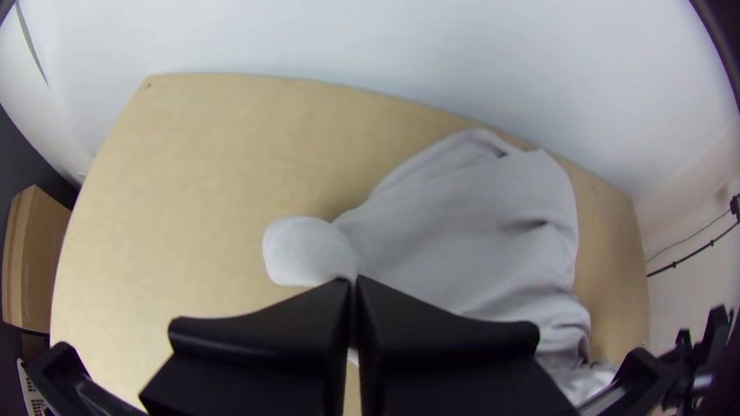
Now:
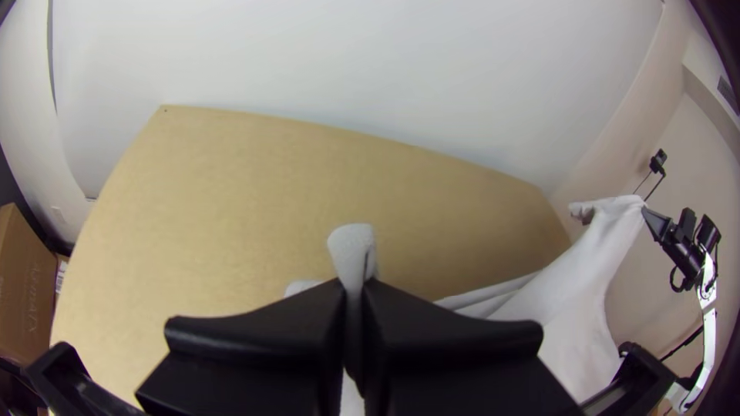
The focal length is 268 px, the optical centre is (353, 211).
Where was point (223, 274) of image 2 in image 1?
hidden
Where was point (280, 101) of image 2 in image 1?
[297, 58]
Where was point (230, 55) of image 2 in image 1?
[211, 2]
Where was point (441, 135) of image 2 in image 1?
[536, 118]
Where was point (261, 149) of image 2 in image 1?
[257, 145]
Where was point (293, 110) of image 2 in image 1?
[319, 70]
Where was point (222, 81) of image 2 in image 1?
[209, 38]
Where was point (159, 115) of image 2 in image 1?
[137, 96]
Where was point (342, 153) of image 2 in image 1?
[388, 148]
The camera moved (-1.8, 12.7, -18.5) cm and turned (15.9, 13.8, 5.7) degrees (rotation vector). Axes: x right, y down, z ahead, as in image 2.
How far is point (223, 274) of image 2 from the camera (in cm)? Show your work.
In image 1: hidden, so can't triangulate
Estimated depth ≈ 28.1 cm
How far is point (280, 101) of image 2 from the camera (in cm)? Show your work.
In image 1: (297, 58)
Lens distortion: too large to triangulate
Estimated depth ≈ 52.4 cm
